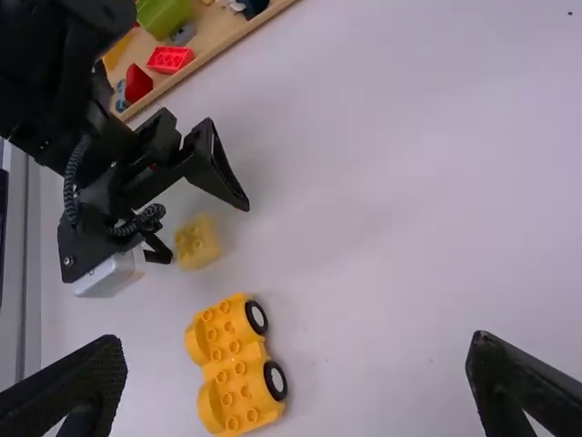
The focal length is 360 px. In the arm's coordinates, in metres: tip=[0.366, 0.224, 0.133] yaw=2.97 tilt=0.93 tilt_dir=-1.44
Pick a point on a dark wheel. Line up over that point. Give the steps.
Dark wheel: pixel (275, 380)
Going straight down, the gripper lands at: (393, 368)
Error right in the image ≈ -0.084 m
Error up in the image ≈ -0.006 m
Image right, in the arm's axes = (cos(yaw), sin(yaw)) = (cos(2.97), sin(2.97)) = (-0.985, 0.171)
Image up, in the arm's axes = (-sin(yaw), cos(yaw)) = (-0.171, -0.985)
Move = error right × image right + error up × image up = -0.084 × (-0.985, 0.171) + (-0.006) × (-0.171, -0.985) = (0.084, -0.008) m
New position = tip + move = (0.366, 0.224) + (0.084, -0.008) = (0.450, 0.216) m
Distance to move = √(0.084² + (-0.008)²) = 0.084 m
Lined up before the move (within 0.02 m)? 0.084 ≥ 0.02, so no
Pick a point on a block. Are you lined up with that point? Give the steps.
Block: pixel (198, 248)
Going straight down, the gripper lands at: (393, 368)
Error right in the image ≈ -0.154 m
Error up in the image ≈ 0.102 m
Image right, in the arm's axes = (cos(yaw), sin(yaw)) = (cos(2.97), sin(2.97)) = (-0.985, 0.171)
Image up, in the arm's axes = (-sin(yaw), cos(yaw)) = (-0.171, -0.985)
Move = error right × image right + error up × image up = -0.154 × (-0.985, 0.171) + 0.102 × (-0.171, -0.985) = (0.134, -0.127) m
New position = tip + move = (0.366, 0.224) + (0.134, -0.127) = (0.500, 0.097) m
Distance to move = √(0.134² + (-0.127)²) = 0.185 m
Lined up (within 0.02 m)? 0.185 ≥ 0.02, so no
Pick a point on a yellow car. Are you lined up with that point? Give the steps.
Yellow car: pixel (243, 393)
Going straight down, the gripper lands at: (393, 368)
Error right in the image ≈ -0.102 m
Error up in the image ≈ -0.015 m
Image right, in the arm's axes = (cos(yaw), sin(yaw)) = (cos(2.97), sin(2.97)) = (-0.985, 0.171)
Image up, in the arm's axes = (-sin(yaw), cos(yaw)) = (-0.171, -0.985)
Move = error right × image right + error up × image up = -0.102 × (-0.985, 0.171) + (-0.015) × (-0.171, -0.985) = (0.103, -0.003) m
New position = tip + move = (0.366, 0.224) + (0.103, -0.003) = (0.469, 0.221) m
Distance to move = √(0.103² + (-0.003)²) = 0.103 m
Lined up (within 0.02 m)? 0.103 ≥ 0.02, so no
